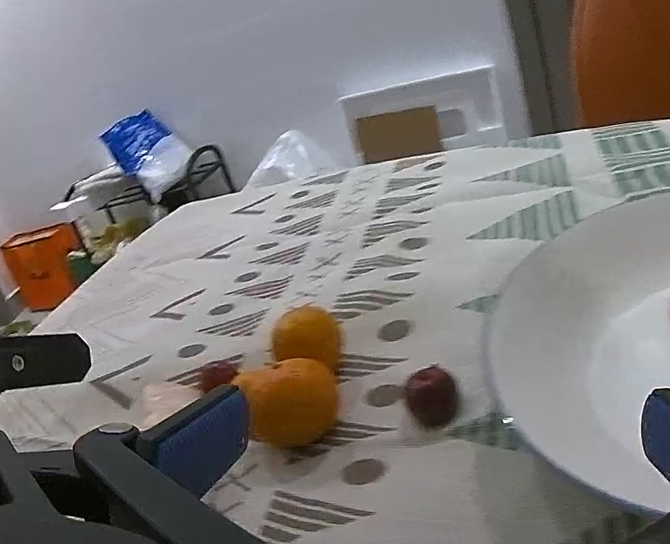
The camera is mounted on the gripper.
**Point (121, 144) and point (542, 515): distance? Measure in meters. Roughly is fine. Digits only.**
1.9

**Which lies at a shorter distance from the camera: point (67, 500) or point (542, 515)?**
point (67, 500)

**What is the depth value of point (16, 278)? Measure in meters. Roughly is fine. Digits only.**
2.6

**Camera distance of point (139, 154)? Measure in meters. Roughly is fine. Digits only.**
1.9

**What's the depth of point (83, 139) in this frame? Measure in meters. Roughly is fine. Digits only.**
2.2

